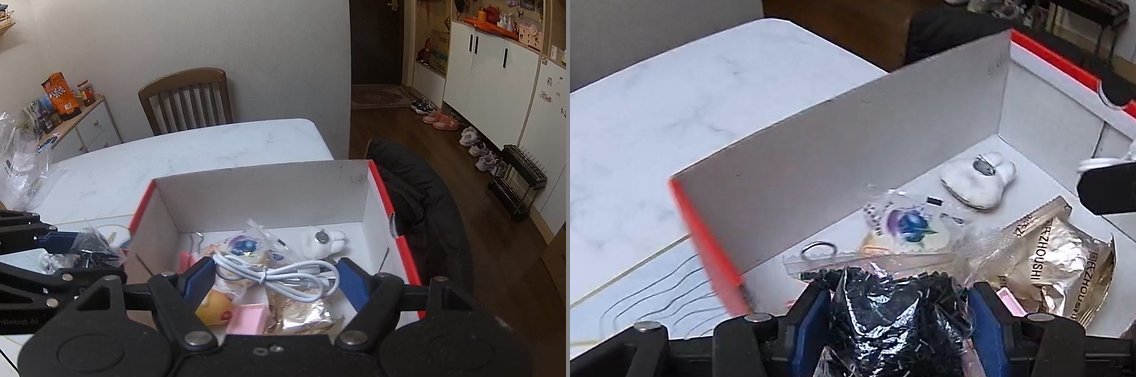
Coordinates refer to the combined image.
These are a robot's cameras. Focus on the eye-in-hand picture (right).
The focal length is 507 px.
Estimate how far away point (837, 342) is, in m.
0.130
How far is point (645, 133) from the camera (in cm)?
44.9
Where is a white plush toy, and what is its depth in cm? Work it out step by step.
Position in the image: (982, 179)
Edges: (950, 160), (1004, 193)
Apparent span = √((1004 − 950)² + (193 − 160)²) = 63 px
Physical span ≈ 4.8 cm
Distance from the camera = focal length × physical span ÷ apparent span = 507 × 4.8 ÷ 63 = 38.6 cm
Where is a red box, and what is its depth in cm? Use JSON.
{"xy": [705, 237], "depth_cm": 23.0}
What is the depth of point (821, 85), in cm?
51.1
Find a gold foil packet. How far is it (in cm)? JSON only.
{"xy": [1067, 270], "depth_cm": 30.4}
